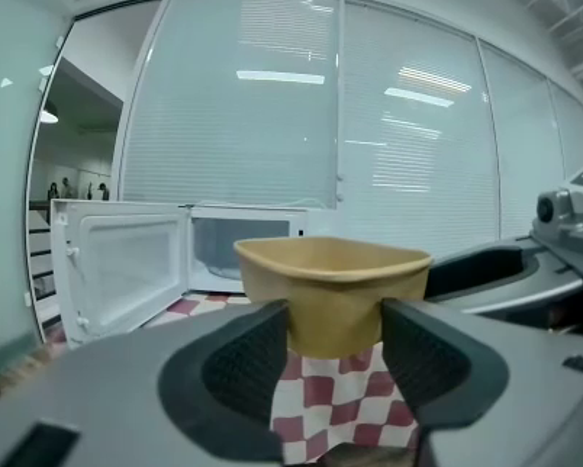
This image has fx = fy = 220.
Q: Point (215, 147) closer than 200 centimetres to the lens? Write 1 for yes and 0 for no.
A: 1
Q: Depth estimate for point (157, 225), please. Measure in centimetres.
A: 48.3
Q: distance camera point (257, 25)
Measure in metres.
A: 0.917
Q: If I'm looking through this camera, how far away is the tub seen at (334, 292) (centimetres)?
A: 9.8
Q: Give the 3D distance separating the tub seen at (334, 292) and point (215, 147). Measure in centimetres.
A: 105.1
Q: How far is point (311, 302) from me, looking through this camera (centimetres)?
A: 10.2
